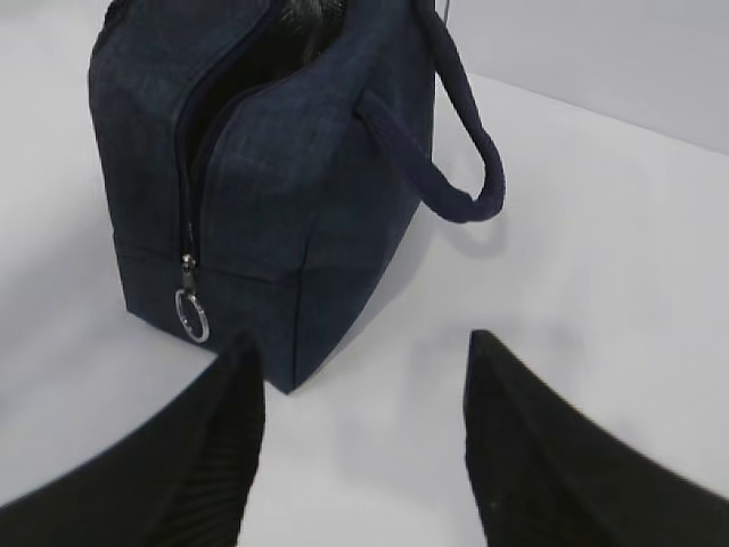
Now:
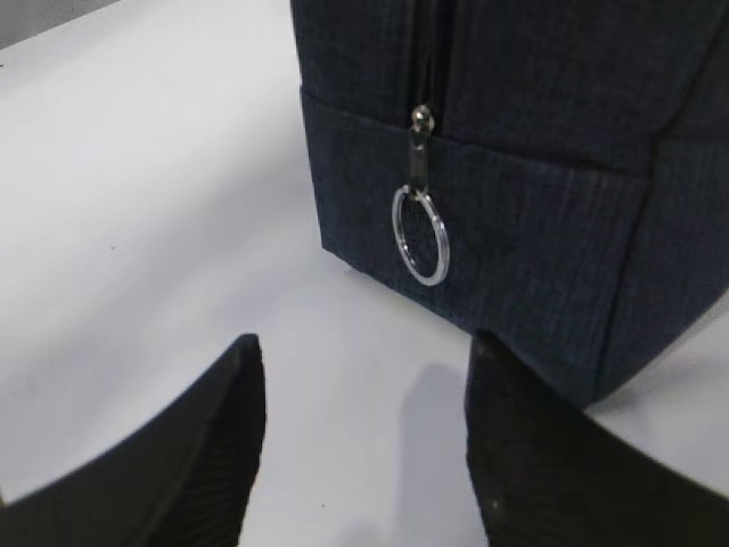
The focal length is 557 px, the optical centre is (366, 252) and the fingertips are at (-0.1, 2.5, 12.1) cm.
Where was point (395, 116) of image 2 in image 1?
[173, 257]
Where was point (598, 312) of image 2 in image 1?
[292, 344]
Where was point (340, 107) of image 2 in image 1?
[138, 248]
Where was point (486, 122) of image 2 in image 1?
[226, 263]
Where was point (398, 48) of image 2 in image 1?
[171, 222]
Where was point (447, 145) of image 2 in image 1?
[203, 271]
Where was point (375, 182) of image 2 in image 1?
[162, 285]
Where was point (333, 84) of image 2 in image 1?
[134, 237]
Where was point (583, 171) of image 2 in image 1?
[271, 285]
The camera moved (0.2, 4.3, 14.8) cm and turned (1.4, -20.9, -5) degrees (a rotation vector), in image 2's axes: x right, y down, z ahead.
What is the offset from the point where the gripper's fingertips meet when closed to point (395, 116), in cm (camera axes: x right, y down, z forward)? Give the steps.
Match in image 1: (173, 257)
Lens distortion: small
Without the rotation = (173, 257) rotated by (-1.4, 20.9, 5) degrees = (383, 263)
Disparity in y = 263 - 116 = 147 px
Pixels from centre = 263 - 252 = 11 px
Depth = (focal length × move down - pixels from centre × move ahead) / disparity = (557 × 4.3 - 11 × 14.8) / 147 = (2395.1 - 162.8) / 147 = 2232.3 / 147 = 15.2 cm
Right of the camera = (x - centre x) × depth / focal length = (395 - 366) × 15.2 / 557 = 0.8 cm
Down from the camera = (y - centre y) × depth / focal length = (116 - 252) × 15.2 / 557 = -3.7 cm
From the fingertips = (right, down, depth) - fingertips = (0.8, -3.7, 15.2) - (-0.1, 2.5, 12.1) = (0.9, -6.2, 3.1) cm
Is that point where the fingertips would close? no
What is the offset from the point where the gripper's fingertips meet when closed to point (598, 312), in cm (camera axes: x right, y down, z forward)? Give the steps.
Match in image 1: (292, 344)
Lens distortion: small
Without the rotation = (292, 344) rotated by (-1.4, 20.9, 5) degrees = (489, 362)
Disparity in x = 489 - 598 = -109 px
Pixels from centre = 489 - 366 = 123 px
Depth = (focal length × move right - pixels from centre × move ahead) / disparity = (557 × 0.2 - 123 × 14.8) / (-109) = (111.4 - 1820.4) / (-109) = -1709 / (-109) = 15.7 cm
Right of the camera = (x - centre x) × depth / focal length = (598 - 366) × 15.7 / 557 = 6.5 cm
Down from the camera = (y - centre y) × depth / focal length = (312 - 252) × 15.7 / 557 = 1.7 cm
From the fingertips = (right, down, depth) - fingertips = (6.5, 1.7, 15.7) - (-0.1, 2.5, 12.1) = (6.6, -0.8, 3.6) cm
Is that point where the fingertips would close? no
